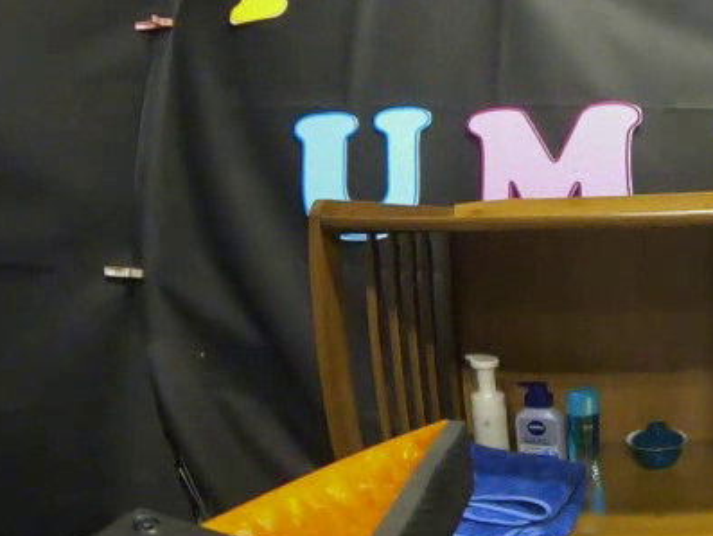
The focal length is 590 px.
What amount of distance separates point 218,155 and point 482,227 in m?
1.021

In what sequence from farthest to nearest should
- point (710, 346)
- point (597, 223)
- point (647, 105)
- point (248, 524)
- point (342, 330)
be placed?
point (647, 105) → point (710, 346) → point (342, 330) → point (597, 223) → point (248, 524)

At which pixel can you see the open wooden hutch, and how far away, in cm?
(636,283), 71.2 cm

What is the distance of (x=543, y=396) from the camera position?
689 millimetres

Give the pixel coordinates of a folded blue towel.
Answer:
[523,499]

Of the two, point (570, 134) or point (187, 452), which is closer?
point (570, 134)

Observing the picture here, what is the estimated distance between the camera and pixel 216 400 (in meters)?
1.434

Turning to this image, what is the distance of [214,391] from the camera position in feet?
4.702

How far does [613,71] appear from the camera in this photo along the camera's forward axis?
98.8 cm

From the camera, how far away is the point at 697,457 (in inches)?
24.98

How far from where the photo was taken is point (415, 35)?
115.7 cm

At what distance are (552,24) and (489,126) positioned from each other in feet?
0.906

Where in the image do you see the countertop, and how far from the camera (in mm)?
(681,533), 478 mm

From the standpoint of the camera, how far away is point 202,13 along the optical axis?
1.403 meters

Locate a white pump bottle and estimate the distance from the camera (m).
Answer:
[487,403], 0.701 m

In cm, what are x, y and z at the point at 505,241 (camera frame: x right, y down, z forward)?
(20.5, -4.1, 79.6)

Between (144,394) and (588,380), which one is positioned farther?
(144,394)

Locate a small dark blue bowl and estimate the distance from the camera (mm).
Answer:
(658,445), 621 mm

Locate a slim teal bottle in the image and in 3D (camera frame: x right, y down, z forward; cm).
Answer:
(584, 423), at (25.0, 21.7, 63.8)

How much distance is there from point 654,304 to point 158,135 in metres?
1.218

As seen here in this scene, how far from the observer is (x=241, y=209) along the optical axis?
132.5 cm

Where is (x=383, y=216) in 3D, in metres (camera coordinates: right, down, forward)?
(0.023, -0.050, 0.511)

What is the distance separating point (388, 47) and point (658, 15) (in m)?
0.574
